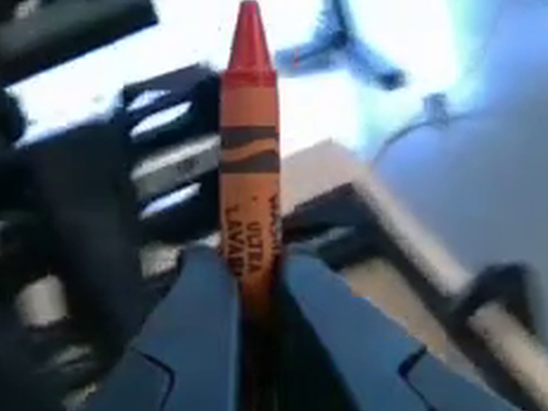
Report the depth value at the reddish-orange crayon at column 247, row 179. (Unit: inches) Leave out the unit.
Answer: 3.9
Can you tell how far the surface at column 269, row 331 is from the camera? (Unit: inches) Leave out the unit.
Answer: 3.7
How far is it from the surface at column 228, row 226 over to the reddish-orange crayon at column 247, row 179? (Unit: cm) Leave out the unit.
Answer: 0.7
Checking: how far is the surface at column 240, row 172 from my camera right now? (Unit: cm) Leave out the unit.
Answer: 9.9
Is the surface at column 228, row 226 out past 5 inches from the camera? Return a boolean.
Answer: False
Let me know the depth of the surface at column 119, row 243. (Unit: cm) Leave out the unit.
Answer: 17.7
